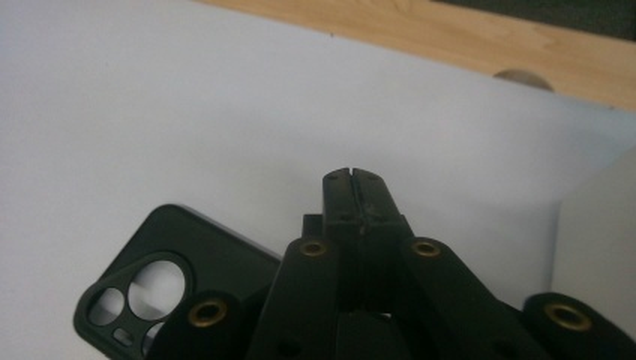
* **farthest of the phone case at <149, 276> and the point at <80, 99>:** point at <80, 99>
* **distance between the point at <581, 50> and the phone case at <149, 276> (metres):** 0.353
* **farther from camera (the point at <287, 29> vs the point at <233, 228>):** point at <287, 29>
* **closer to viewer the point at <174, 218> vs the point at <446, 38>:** point at <174, 218>
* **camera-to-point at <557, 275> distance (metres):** 0.159
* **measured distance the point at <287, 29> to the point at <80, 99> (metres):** 0.163
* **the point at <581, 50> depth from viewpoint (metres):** 0.264
